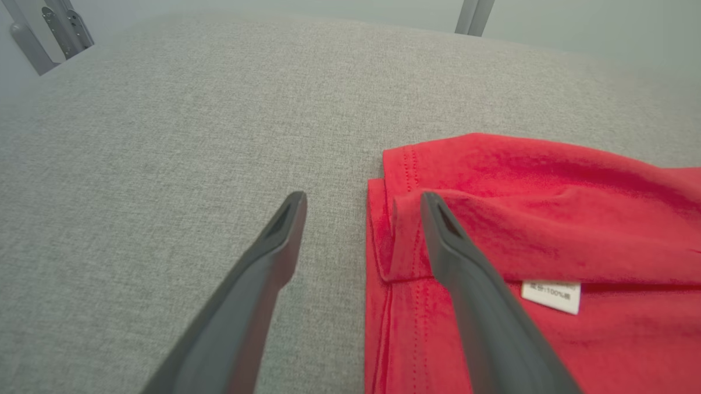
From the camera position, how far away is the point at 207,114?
0.669 ft

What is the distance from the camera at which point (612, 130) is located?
220mm

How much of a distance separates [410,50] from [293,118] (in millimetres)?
173

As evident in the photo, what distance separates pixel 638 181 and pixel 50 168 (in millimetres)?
345

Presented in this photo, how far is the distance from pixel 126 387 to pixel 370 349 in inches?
3.93

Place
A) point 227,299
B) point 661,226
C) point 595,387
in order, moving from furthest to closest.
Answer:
point 661,226
point 595,387
point 227,299

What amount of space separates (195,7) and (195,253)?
761 mm

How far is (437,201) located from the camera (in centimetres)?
9.5

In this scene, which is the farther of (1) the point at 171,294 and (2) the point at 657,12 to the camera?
(2) the point at 657,12

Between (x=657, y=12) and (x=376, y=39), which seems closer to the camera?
(x=376, y=39)

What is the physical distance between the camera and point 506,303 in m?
0.064

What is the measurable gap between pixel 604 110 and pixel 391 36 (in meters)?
0.227

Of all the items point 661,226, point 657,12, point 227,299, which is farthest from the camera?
point 657,12

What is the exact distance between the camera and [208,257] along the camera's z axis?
0.142 m

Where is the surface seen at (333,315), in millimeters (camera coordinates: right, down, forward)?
(-7, 53, 131)

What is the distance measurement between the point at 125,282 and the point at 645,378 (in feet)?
0.766

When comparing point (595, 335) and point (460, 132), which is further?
point (460, 132)

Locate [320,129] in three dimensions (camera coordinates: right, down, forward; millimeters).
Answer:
(-21, -49, 199)

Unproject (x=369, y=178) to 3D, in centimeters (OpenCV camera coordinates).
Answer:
(1.2, -1.2, 17.4)

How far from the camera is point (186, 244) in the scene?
0.474 feet

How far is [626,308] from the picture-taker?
0.124m

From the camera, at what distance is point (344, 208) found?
161mm

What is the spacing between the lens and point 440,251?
0.265 ft
